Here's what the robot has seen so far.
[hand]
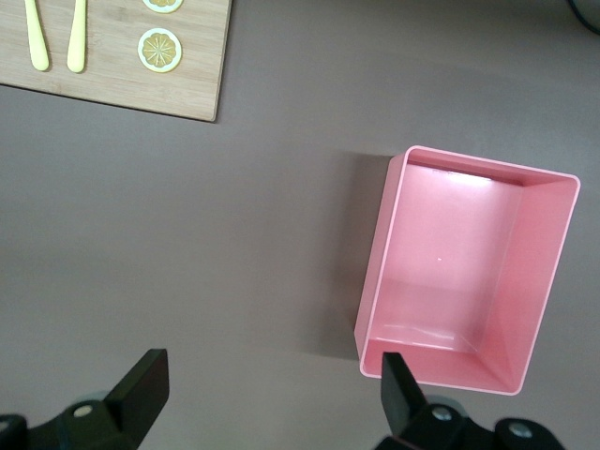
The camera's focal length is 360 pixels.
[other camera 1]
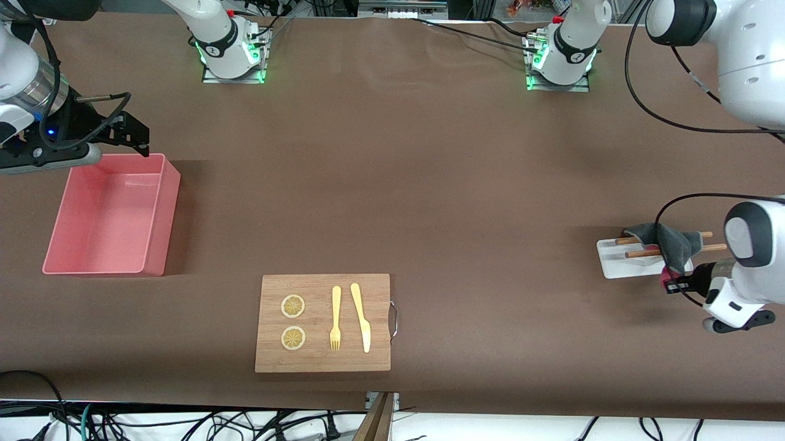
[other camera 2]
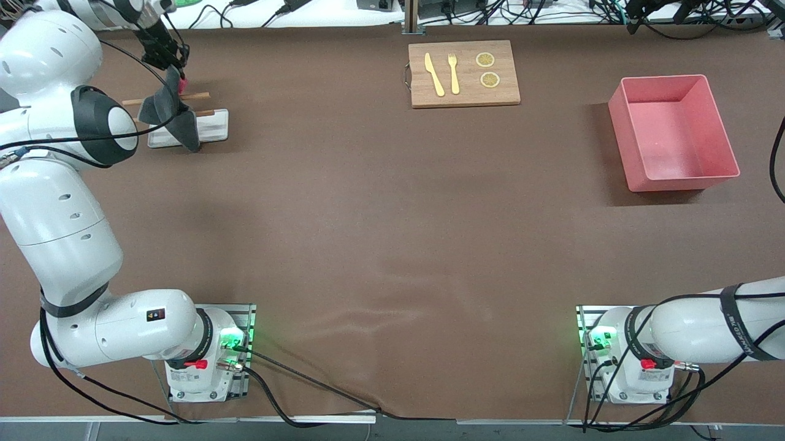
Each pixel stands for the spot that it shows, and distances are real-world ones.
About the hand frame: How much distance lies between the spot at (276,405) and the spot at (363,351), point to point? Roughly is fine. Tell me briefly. Around 9 in.
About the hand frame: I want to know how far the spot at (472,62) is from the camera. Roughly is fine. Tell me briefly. 21 in from the camera.
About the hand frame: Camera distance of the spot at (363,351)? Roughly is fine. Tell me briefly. 20 in from the camera.
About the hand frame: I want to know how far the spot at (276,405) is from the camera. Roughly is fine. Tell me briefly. Around 25 in.
